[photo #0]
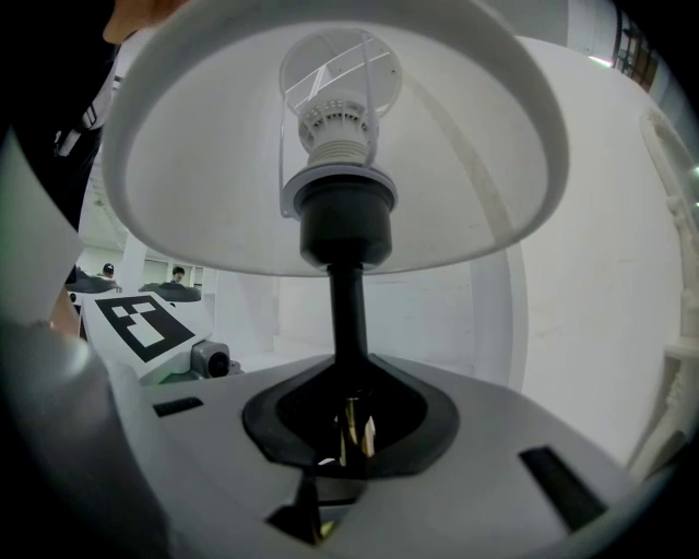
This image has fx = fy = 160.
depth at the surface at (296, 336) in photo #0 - 59.3 cm
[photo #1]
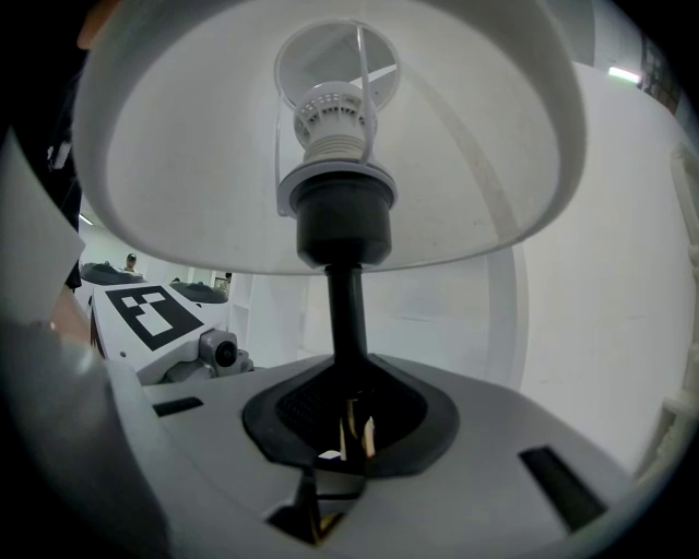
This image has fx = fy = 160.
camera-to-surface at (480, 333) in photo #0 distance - 29.4 cm
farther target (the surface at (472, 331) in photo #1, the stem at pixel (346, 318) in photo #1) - the surface at (472, 331) in photo #1
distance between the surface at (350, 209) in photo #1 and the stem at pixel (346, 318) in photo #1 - 6.2 cm
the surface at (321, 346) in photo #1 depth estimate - 63.8 cm
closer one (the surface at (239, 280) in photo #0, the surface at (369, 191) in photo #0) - the surface at (369, 191) in photo #0
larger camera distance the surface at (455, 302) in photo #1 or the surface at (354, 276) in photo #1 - the surface at (455, 302) in photo #1
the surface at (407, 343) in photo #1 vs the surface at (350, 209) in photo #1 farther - the surface at (407, 343) in photo #1
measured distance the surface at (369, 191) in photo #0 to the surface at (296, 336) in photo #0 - 61.6 cm
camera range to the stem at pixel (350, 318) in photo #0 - 9.3 cm
